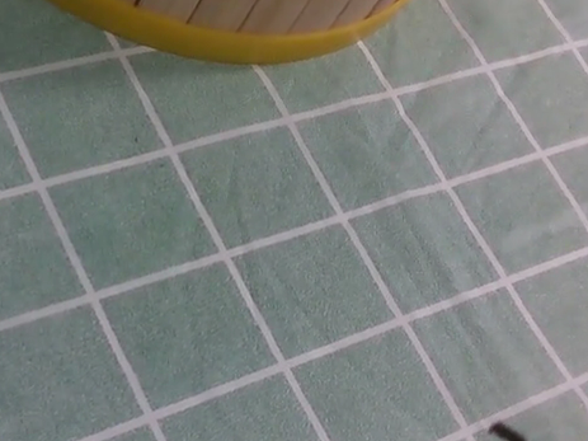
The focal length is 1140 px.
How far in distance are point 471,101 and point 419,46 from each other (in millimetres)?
28

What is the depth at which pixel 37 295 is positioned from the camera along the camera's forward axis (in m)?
0.320

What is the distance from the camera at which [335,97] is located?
412 mm

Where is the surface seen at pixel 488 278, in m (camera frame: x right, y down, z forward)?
(0.064, 0.020, 0.399)

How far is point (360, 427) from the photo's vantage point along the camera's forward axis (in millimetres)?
346

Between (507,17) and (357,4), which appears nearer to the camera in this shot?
(357,4)

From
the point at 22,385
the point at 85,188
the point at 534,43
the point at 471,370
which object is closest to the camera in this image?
the point at 22,385

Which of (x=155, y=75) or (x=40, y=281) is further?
(x=155, y=75)

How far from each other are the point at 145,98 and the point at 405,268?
102 millimetres

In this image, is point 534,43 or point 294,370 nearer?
point 294,370

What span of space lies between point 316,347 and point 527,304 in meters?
0.086

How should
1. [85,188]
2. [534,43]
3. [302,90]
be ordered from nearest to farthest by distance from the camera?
[85,188], [302,90], [534,43]

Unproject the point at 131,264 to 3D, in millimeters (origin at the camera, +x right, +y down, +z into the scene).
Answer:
(-48, 13, 339)

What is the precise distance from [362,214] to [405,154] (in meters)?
0.035

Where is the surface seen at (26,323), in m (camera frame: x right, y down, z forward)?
(-0.075, 0.029, 0.314)

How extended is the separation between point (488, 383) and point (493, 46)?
149 mm

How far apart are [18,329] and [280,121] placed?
12.7 centimetres

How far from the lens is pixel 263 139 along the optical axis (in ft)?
1.268

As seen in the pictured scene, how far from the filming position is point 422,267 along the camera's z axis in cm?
38.8

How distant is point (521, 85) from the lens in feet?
1.507

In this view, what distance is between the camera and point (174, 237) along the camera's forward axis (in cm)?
35.1

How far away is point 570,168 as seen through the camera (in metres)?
0.447

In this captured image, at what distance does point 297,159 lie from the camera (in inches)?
15.30
